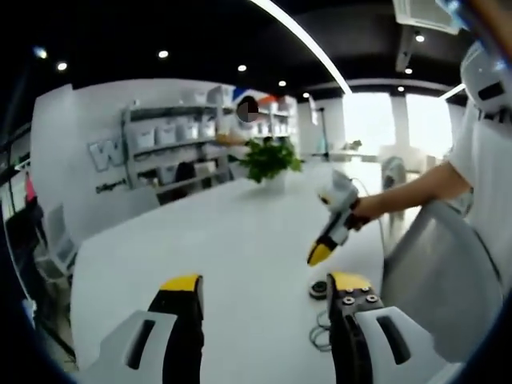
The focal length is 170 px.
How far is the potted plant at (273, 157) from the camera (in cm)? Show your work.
Real size ≈ 24.9 cm
Opposite edges: (263, 181), (281, 142)
Size in pixels = sqrt((281 - 263)^2 + (181 - 142)^2) = 43 px
Distance from the camera = focal length * real size / size in pixels = 170 * 24.9 / 43 = 98.4 cm
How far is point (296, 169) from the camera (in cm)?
96.7
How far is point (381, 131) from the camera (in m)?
3.660
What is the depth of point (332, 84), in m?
3.635
